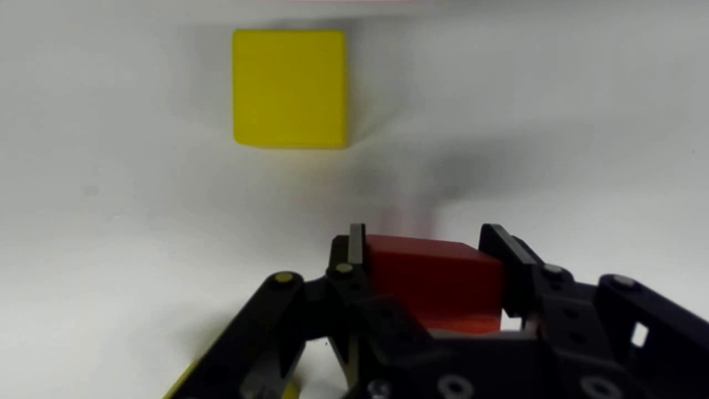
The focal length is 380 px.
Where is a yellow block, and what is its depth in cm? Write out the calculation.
Location: (289, 61)
Edges: (289, 31), (289, 147)
Size in pixels = 147 - 31 = 116 px
Real size ≈ 5.0 cm
Distance = focal length * real size / size in pixels = 380 * 5.0 / 116 = 16.4 cm
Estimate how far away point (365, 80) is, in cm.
21.4
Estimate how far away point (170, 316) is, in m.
0.226
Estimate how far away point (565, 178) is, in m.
0.216
